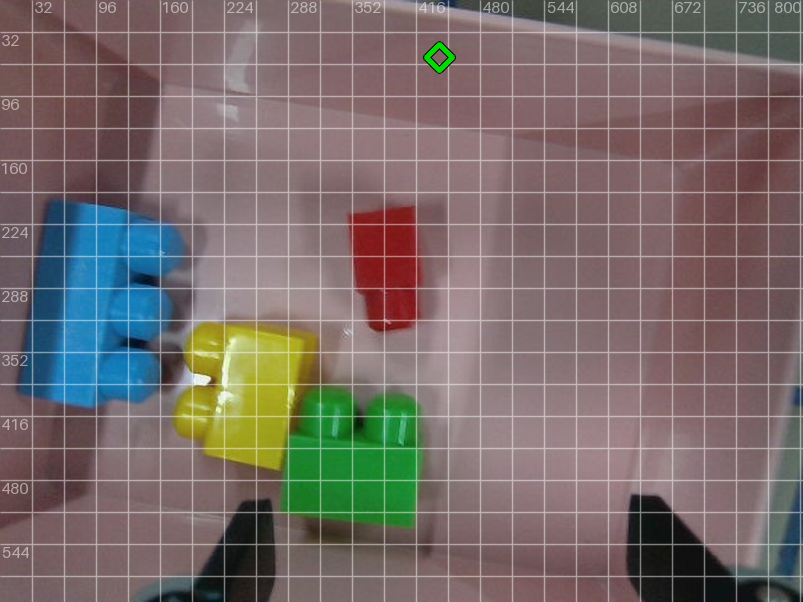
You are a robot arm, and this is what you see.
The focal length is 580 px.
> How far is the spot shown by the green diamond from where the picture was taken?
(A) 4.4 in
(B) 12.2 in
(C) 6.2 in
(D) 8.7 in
(D) 8.7 in
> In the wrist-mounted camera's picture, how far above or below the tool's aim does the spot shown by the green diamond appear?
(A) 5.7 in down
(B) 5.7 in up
(B) 5.7 in up
